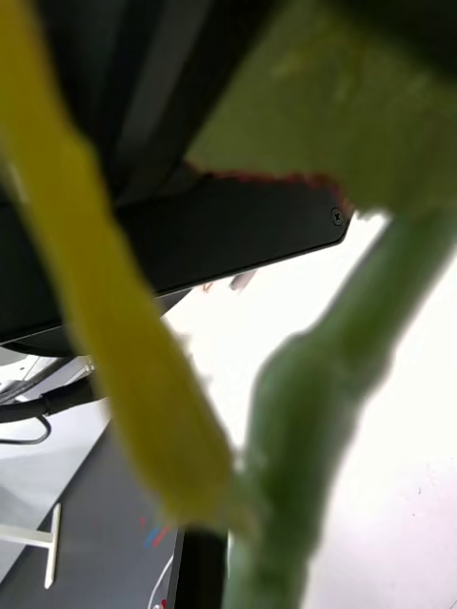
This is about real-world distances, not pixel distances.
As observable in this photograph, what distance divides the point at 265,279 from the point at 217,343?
12.2 cm

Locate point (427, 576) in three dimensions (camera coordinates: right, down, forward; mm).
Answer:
(127, 169, 231)

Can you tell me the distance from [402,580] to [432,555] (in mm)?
27

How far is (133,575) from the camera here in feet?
5.675

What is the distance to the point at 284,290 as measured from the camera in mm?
503

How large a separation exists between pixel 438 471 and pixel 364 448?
6.0 cm

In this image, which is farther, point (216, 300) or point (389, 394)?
point (216, 300)

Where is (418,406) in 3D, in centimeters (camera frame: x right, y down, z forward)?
(14.9, 7.8, 28.5)

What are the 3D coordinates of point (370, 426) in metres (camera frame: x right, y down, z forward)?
(0.122, 0.100, 0.309)

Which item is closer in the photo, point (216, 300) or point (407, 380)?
point (407, 380)

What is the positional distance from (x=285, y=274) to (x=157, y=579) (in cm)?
166.0

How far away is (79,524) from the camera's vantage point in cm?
242.0

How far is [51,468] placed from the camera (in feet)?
8.967

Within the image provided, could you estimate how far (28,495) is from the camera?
2734 mm

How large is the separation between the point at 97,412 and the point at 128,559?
1093mm

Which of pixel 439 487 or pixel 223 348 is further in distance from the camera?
pixel 223 348

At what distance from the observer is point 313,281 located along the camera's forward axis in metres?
0.462

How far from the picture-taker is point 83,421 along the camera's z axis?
2679mm

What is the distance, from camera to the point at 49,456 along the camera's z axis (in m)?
2.680

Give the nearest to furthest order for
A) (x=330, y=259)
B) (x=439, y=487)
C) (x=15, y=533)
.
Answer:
1. (x=439, y=487)
2. (x=330, y=259)
3. (x=15, y=533)

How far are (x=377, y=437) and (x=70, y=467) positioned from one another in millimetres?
3021

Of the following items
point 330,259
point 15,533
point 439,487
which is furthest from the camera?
point 15,533

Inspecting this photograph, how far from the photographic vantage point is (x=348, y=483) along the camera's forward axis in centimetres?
29.9
